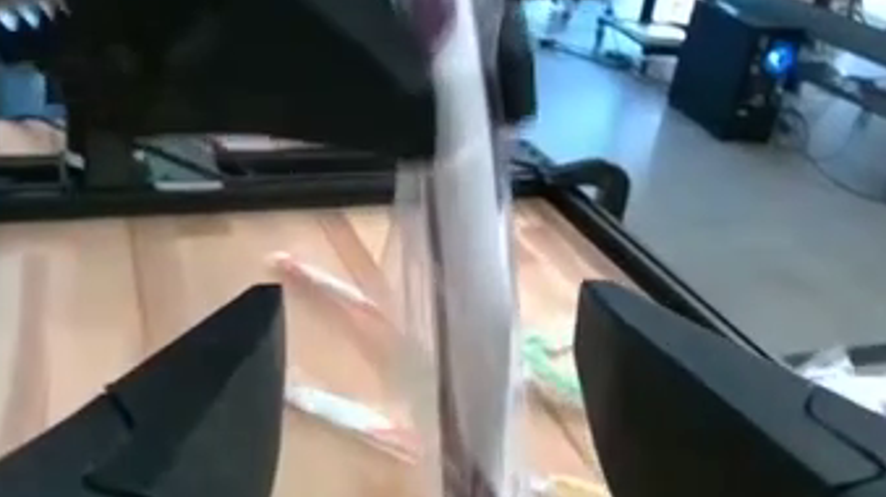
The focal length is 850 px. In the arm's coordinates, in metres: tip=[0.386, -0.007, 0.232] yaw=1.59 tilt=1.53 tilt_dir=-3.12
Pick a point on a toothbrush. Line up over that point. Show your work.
Toothbrush: at (440, 189)
Spot straight below the gripper: (451, 326)
Error right in the picture ≈ -0.004 m
Error up in the picture ≈ -0.006 m, after correcting for the viewing angle (in raw pixels, the point is above the landing spot)
Picture right, in the arm's axes = (cos(yaw), sin(yaw)) = (cos(1.59), sin(1.59)) = (-0.019, 1.000)
Picture up, in the arm's axes = (-sin(yaw), cos(yaw)) = (-1.000, -0.019)
Move = error right × picture right + error up × picture up = -0.004 × (-0.019, 1.000) + (-0.006) × (-1.000, -0.019) = (0.006, -0.004) m
New position = tip + move = (0.386, -0.007) + (0.006, -0.004) = (0.392, -0.011) m
Length of the move = √(0.006² + (-0.004)²) = 0.007 m
Lined up before the move (within 0.02 m)? 0.007 < 0.02, so yes
